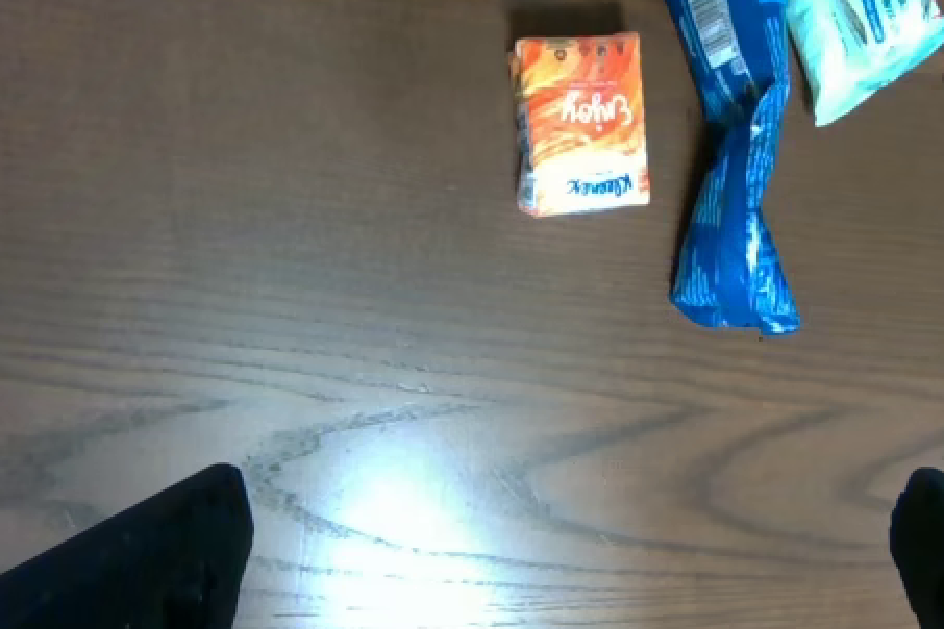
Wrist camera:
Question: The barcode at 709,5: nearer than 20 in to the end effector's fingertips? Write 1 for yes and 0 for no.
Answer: 1

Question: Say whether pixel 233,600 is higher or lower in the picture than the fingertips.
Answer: lower

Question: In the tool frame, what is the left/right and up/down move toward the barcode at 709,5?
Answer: right: 2.4 in, up: 1.8 in

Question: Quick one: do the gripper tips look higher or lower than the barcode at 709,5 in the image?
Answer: lower

